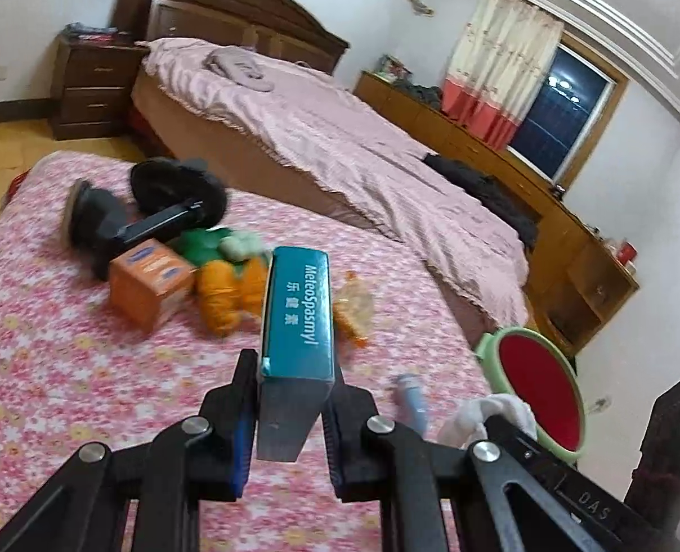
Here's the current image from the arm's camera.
How much further from the camera does pixel x=252, y=1 appear to be than pixel x=27, y=374 (feet)? Digits only.
5.2
If I'm looking through this camera, how far away is pixel x=561, y=386 (feet)? Digits only.
1.6
Who's closer to the camera, pixel x=340, y=93 or pixel x=468, y=73?
pixel x=340, y=93
Pixel x=159, y=13 — depth (feet)? Digits only.
4.2
What is the distance between the camera and pixel x=350, y=7 (feet)? Digits only.
7.9
Measure how far pixel x=468, y=73 and pixel x=159, y=13 are from each other. Use feet. Digits only.
9.2
what's the real distance pixel x=340, y=93 to pixel x=561, y=386
Use feet. Digits only.
8.2
